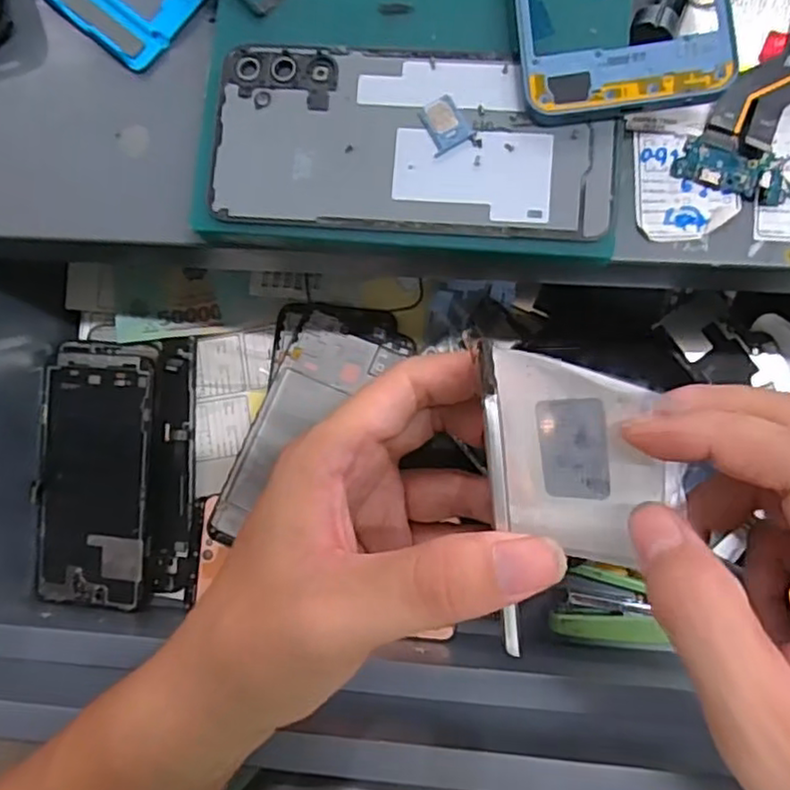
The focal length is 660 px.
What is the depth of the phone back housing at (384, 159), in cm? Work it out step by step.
Edges: (209, 138), (614, 159)
Physical span ~ 15.7 cm
Span in pixels = sqrt((614 - 209)**2 + (159 - 138)**2) = 406 px
Depth = focal length * physical span / span in pixels = 660 * 15.7 / 406 = 25.5 cm
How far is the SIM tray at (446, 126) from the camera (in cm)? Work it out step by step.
Edges: (432, 101), (457, 147)
Physical span ~ 2.0 cm
Span in pixels = sqrt((457 - 432)**2 + (147 - 101)**2) = 52 px
Depth = focal length * physical span / span in pixels = 660 * 2.0 / 52 = 25.4 cm
